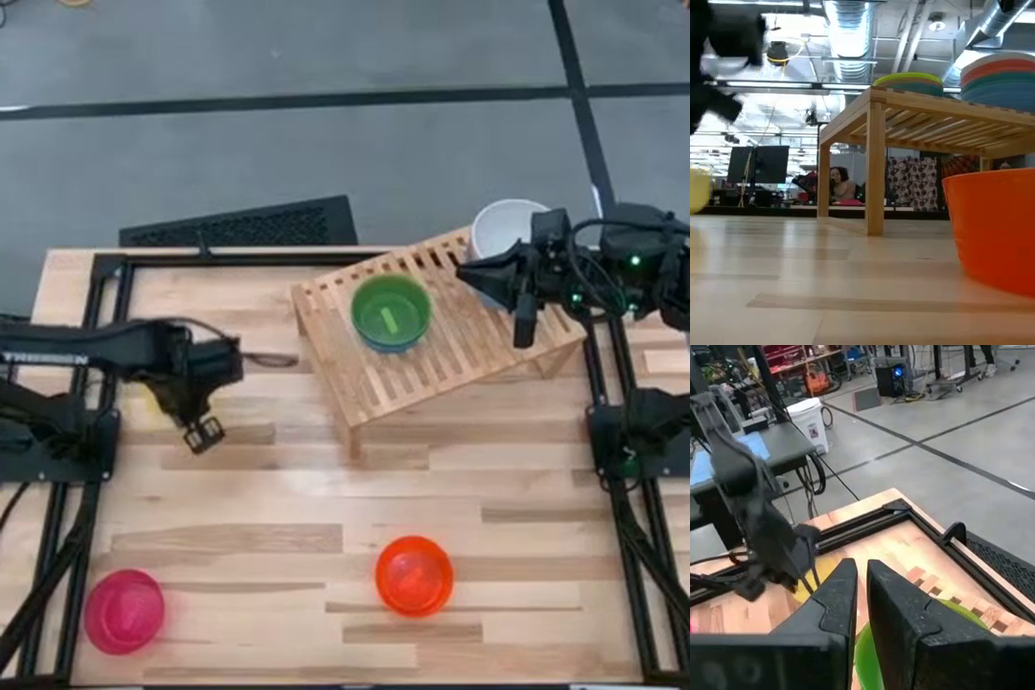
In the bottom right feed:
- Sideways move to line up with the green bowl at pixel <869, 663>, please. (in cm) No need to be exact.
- Right by 2 cm.
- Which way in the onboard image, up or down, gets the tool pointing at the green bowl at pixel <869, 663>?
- Down.
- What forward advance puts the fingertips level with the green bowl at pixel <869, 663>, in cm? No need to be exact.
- Around 11 cm.
